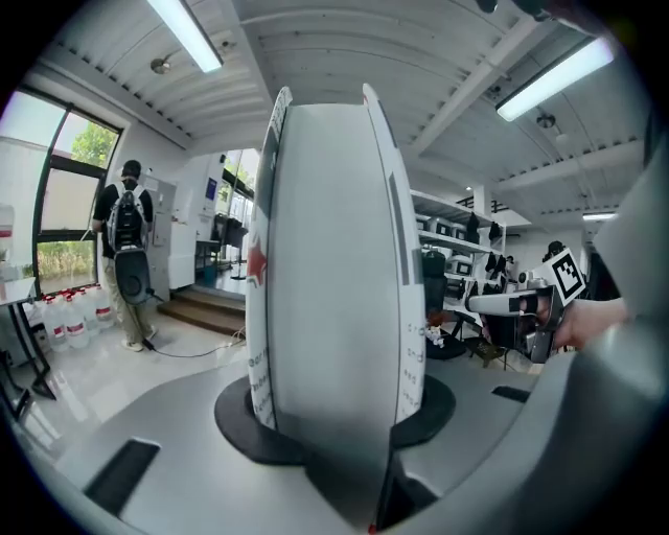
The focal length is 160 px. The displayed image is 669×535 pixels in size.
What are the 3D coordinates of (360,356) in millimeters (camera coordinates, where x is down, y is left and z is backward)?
(41, -12, -68)

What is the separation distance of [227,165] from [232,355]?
4.803 metres

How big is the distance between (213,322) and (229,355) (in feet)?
1.918

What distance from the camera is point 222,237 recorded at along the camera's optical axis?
10.996 ft

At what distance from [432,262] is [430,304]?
0.447 m

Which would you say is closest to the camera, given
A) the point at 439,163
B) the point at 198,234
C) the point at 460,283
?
the point at 460,283

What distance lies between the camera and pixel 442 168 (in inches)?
80.54

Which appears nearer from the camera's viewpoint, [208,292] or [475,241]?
[475,241]

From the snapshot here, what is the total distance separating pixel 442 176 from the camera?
2094mm

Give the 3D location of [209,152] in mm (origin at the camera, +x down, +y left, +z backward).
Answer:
(-2065, 2168, -1941)

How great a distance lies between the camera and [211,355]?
3.959ft

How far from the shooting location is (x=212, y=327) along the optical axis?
156.6 cm

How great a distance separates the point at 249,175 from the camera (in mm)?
4686

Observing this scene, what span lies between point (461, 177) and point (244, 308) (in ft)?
13.268

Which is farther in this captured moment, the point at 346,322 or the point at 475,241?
the point at 475,241

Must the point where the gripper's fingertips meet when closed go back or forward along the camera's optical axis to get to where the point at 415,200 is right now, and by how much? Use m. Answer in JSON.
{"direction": "forward", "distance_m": 1.558}

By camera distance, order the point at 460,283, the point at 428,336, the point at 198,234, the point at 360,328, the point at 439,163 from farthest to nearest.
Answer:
the point at 198,234, the point at 439,163, the point at 460,283, the point at 428,336, the point at 360,328

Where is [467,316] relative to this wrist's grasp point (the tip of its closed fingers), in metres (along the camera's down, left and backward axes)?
(0.373, -1.225, -1.060)

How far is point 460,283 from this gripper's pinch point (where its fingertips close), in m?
2.145

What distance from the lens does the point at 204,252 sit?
296.2cm

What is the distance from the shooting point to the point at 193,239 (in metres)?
2.184

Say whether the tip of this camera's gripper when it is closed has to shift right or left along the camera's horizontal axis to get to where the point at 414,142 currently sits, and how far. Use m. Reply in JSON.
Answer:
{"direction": "right", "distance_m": 1.174}

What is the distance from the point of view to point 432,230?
1711 millimetres

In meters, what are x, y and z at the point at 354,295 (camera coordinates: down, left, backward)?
(0.011, -0.009, -0.070)

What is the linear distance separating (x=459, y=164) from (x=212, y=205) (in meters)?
5.072

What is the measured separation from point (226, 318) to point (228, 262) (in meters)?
2.762

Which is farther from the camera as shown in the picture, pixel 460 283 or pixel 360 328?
pixel 460 283
